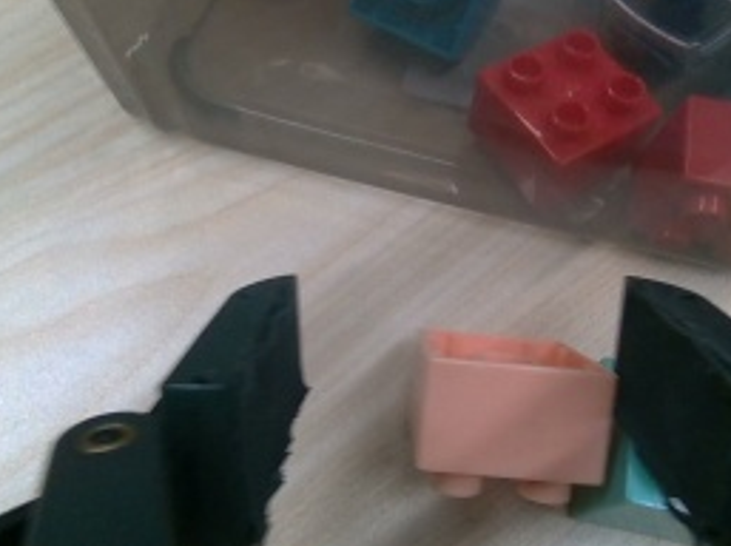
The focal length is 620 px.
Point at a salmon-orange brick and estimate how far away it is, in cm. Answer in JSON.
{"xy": [510, 413], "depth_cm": 9.8}
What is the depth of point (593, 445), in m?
0.092
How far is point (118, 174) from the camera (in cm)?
15.3
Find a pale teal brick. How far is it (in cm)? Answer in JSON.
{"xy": [635, 507], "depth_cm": 10.4}
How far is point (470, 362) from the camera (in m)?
0.089
